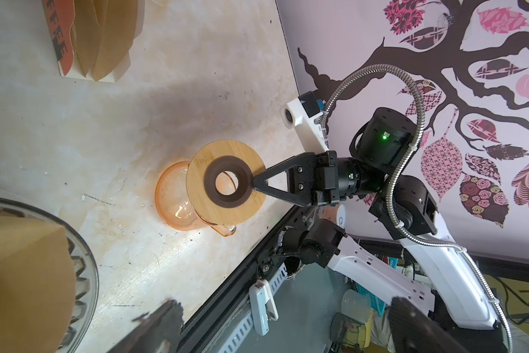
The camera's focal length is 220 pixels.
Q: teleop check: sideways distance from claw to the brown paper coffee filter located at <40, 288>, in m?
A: left 0.135
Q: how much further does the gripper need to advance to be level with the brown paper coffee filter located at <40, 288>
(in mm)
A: 27
